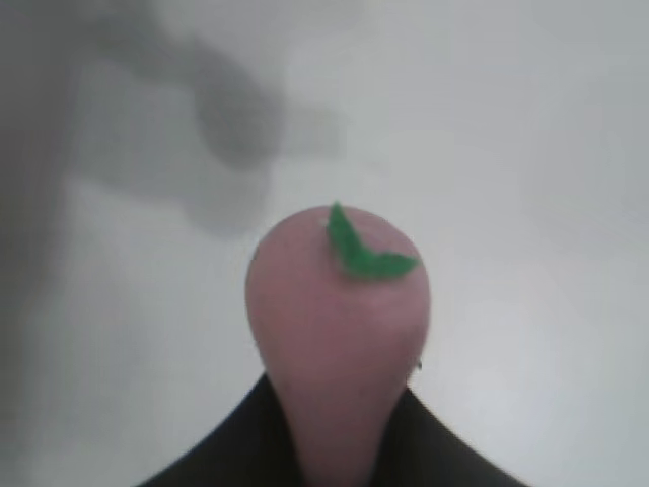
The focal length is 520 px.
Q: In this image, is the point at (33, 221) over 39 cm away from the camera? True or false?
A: false
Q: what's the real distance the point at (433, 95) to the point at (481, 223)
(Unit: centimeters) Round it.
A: approx. 7 cm
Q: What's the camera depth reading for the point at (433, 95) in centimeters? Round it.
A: approx. 27 cm
